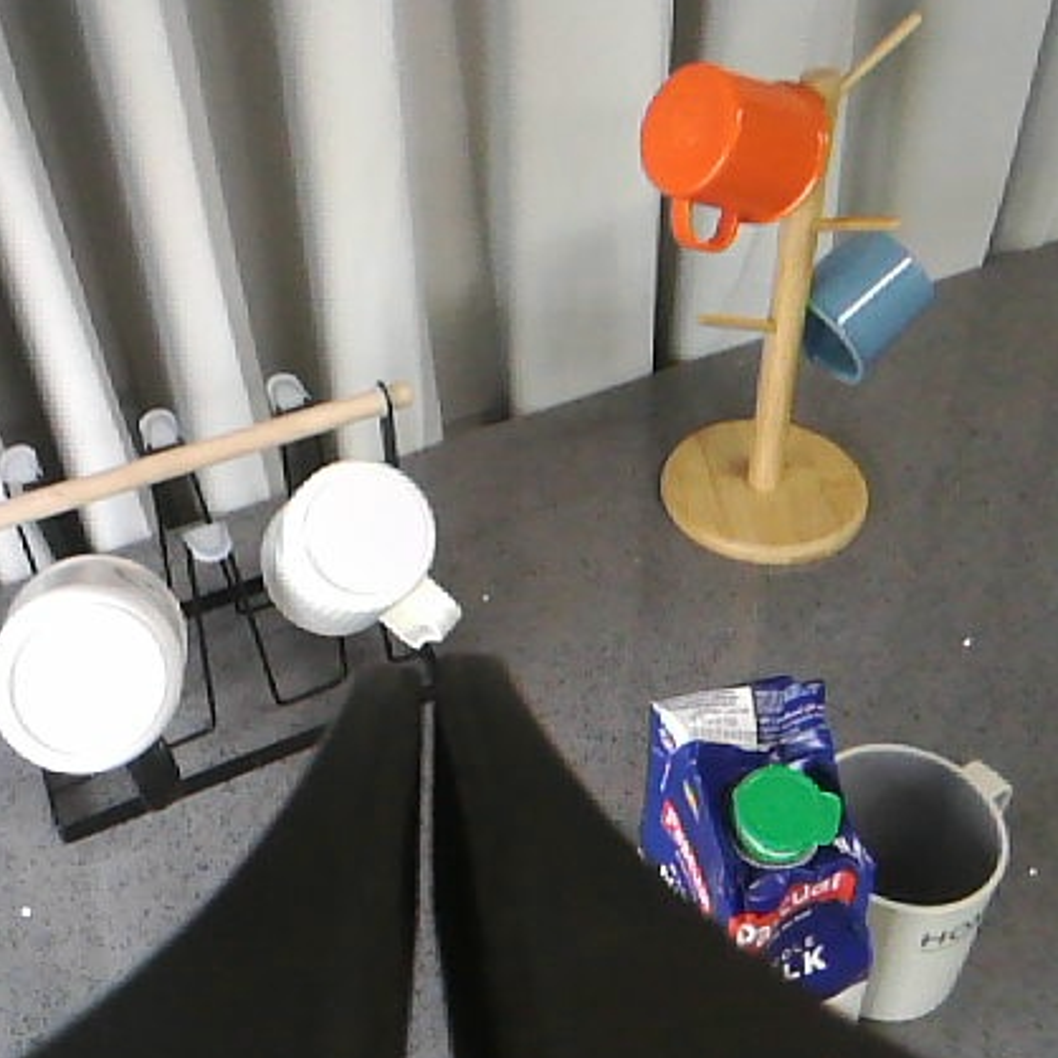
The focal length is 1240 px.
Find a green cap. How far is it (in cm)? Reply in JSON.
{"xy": [785, 816], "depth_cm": 43.1}
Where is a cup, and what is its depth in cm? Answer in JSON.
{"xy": [930, 823], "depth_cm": 56.4}
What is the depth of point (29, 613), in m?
0.56
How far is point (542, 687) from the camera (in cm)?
72.3
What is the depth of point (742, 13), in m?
0.79
